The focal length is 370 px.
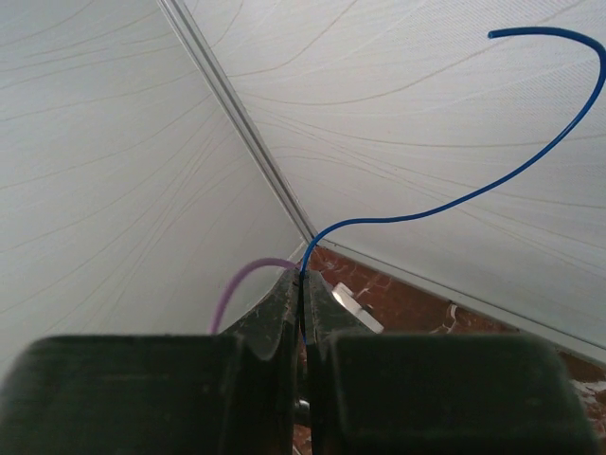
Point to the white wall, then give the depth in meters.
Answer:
(114,142), 0.682 meters

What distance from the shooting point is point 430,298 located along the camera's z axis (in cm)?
69.8

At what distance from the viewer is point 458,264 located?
2.049 ft

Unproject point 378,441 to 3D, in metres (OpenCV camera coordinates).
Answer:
(0.006, 0.016, 0.029)

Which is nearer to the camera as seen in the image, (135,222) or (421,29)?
(421,29)

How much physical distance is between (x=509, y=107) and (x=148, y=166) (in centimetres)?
62.9

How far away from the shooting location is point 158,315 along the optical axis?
2.679 feet

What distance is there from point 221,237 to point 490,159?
0.61 meters

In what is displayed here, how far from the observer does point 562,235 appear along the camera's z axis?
1.399ft

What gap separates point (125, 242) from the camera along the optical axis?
737 mm

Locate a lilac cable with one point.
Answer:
(241,275)

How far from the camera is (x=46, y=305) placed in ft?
2.23

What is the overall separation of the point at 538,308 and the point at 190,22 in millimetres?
767

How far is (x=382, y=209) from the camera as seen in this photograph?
0.67 meters

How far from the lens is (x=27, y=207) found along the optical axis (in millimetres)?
627

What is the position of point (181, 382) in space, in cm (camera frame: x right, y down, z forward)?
(-1.1, 1.3, 3.1)

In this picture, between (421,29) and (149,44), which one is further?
(149,44)

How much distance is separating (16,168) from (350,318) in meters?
0.72

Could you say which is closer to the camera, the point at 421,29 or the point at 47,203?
the point at 421,29
